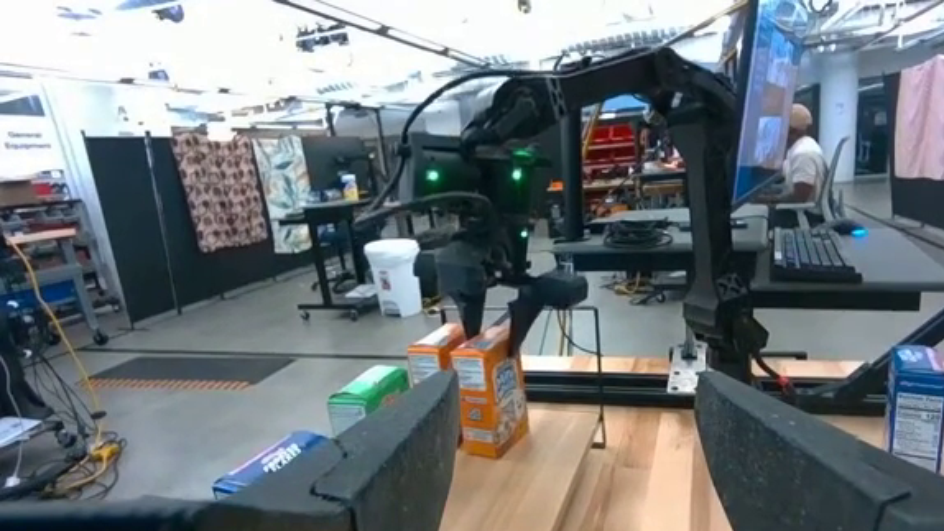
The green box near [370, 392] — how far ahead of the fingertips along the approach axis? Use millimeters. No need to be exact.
322 mm
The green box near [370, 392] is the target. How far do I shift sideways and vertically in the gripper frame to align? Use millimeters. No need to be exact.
154 mm to the left, 183 mm down
